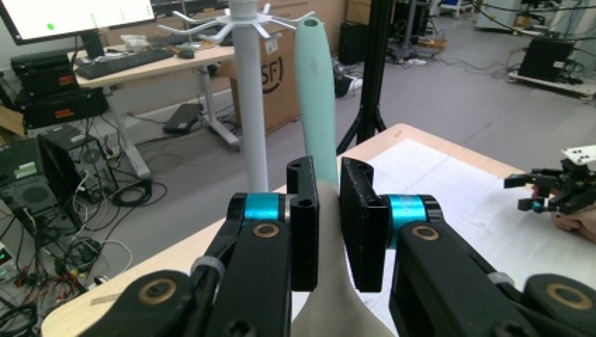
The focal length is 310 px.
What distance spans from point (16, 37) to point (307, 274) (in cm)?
171.7

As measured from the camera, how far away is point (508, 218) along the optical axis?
0.628 m

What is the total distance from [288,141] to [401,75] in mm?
1690

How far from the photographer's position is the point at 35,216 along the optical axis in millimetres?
1306

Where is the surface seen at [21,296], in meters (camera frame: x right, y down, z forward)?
(-1.108, 0.515, 1.216)

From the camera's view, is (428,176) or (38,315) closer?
(428,176)

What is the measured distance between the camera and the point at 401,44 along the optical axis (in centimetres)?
383.7

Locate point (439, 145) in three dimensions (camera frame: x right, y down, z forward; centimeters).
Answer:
(39.8, -6.6, 86.0)

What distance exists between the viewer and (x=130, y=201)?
1.679 meters

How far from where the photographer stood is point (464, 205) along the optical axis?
66.0cm

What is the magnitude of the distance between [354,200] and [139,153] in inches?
89.14

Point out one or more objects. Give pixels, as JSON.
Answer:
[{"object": "mint-green shoehorn", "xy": [316, 98]}]

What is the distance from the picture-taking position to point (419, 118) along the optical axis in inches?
92.63

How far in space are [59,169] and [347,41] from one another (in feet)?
9.459

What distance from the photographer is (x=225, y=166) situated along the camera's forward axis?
1938mm

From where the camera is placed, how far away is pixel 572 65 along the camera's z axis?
264.9 cm

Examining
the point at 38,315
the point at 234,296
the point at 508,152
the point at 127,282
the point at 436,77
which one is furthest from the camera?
the point at 436,77

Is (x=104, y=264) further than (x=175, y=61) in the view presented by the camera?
No
